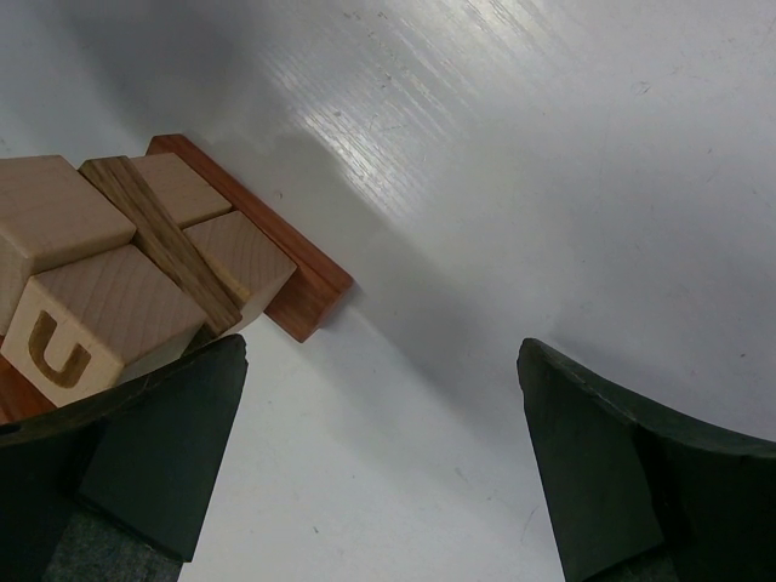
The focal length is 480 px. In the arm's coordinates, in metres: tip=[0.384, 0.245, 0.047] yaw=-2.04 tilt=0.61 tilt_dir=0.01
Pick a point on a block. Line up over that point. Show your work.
Block: pixel (101, 320)
Going straight down, the gripper lands at: (411, 309)
Gap right in the picture ≈ -0.048 m
Gap up in the picture ≈ 0.025 m, ignoring height (the point only appears below the landing spot because of the viewpoint)
Picture right, in the arm's axes = (cos(yaw), sin(yaw)) = (cos(-2.04), sin(-2.04)) = (-0.452, -0.892)
Picture up, in the arm's axes = (-sin(yaw), cos(yaw)) = (0.892, -0.452)
Move = gap right * picture right + gap up * picture up = -0.048 * (-0.452, -0.892) + 0.025 * (0.892, -0.452) = (0.044, 0.032) m
Target = tip + move = (0.384, 0.245) + (0.044, 0.032) = (0.428, 0.277) m
Length of the move = sqrt(0.044^2 + 0.032^2) = 0.054 m
Lined up to begin with (within 0.02 m)? 0.054 >= 0.02, so no
